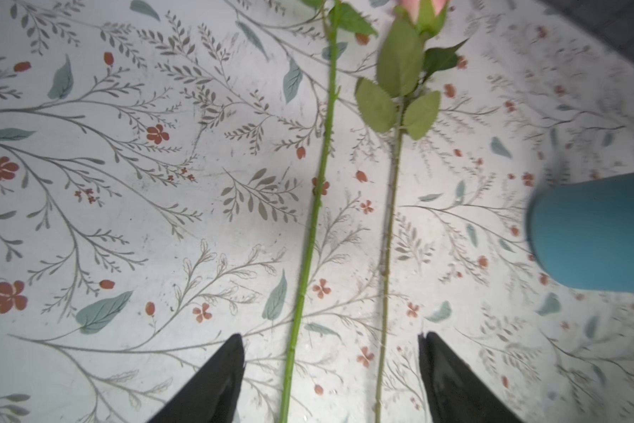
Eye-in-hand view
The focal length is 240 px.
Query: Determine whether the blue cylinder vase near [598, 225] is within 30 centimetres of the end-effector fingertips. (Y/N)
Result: Y
